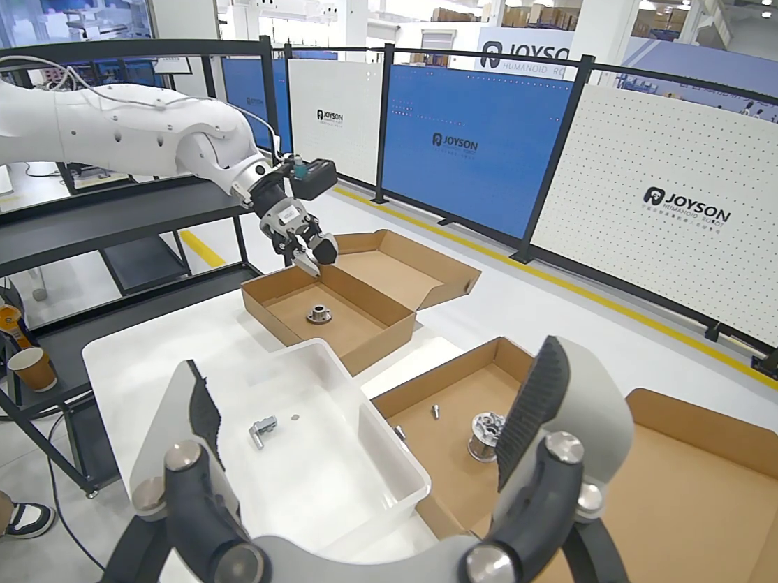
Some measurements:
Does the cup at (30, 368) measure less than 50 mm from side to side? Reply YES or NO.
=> NO
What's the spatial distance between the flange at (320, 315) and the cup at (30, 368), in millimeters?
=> Roughly 670 mm
